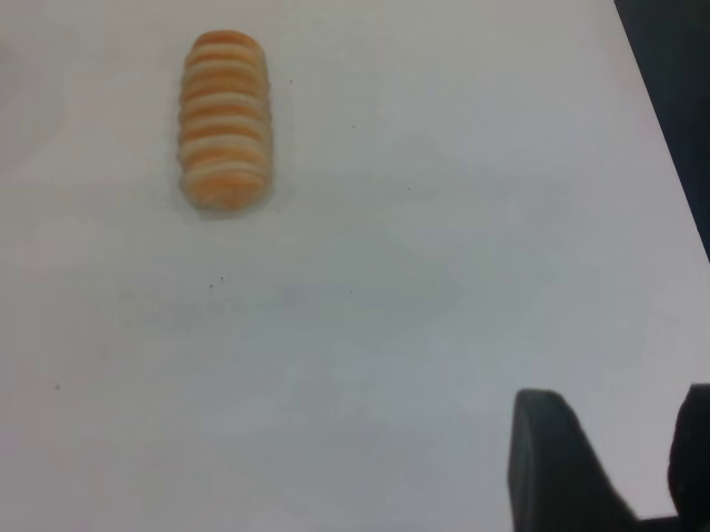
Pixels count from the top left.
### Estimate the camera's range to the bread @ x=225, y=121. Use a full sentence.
Along the camera's viewing axis, the bread @ x=225, y=121 is 46.3 cm out.

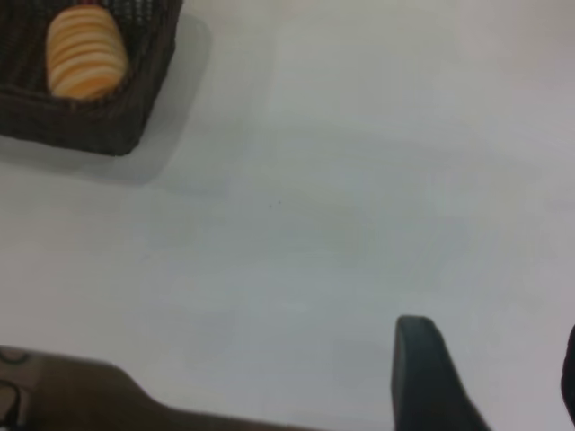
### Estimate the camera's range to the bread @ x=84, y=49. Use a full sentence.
Along the camera's viewing axis, the bread @ x=84, y=49 is 44.2 cm out.

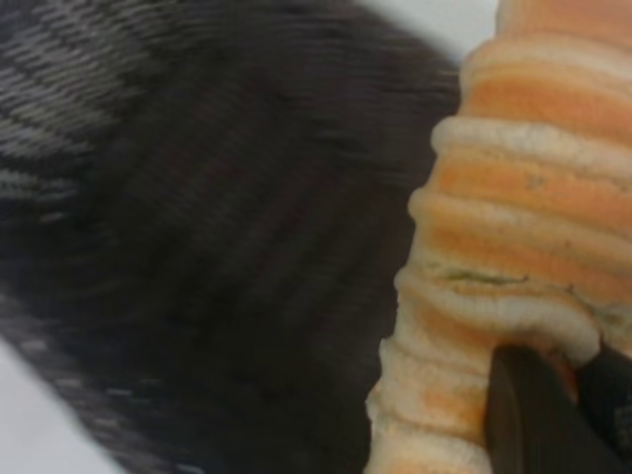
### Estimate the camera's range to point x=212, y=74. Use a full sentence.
Along the camera's viewing axis, point x=212, y=74 is 34.0 cm out.

